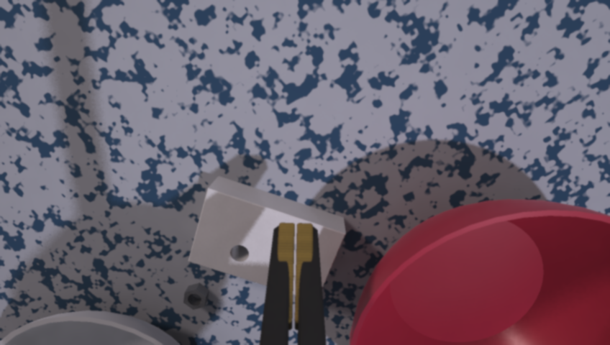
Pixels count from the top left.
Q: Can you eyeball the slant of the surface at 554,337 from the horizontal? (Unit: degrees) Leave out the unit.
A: 56
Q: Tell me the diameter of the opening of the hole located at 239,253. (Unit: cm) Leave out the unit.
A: 1
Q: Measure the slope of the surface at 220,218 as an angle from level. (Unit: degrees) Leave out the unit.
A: 0
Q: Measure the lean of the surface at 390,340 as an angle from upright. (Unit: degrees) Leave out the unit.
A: 34
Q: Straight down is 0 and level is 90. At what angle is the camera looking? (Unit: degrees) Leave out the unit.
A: 18
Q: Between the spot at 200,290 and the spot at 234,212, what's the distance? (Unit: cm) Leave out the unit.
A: 7
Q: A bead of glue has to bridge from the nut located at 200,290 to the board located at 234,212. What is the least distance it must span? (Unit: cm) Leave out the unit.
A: 3
